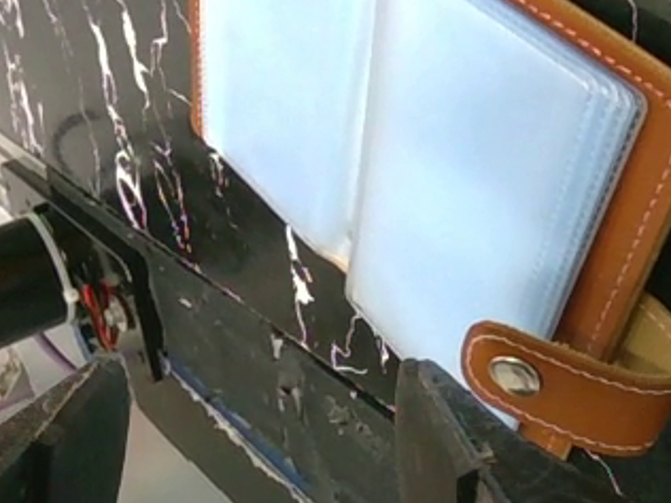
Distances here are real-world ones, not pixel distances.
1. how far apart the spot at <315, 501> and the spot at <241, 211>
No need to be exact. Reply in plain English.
Straight line: 11 cm.
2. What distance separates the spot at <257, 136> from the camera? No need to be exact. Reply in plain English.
It's 25 cm away.
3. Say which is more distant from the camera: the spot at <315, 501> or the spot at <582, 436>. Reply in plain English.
My answer is the spot at <315, 501>.
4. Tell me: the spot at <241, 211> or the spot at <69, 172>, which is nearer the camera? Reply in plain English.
The spot at <241, 211>.
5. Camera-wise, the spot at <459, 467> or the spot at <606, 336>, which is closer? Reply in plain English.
The spot at <459, 467> is closer.
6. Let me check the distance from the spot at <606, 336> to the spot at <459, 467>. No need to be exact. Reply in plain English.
My estimate is 8 cm.
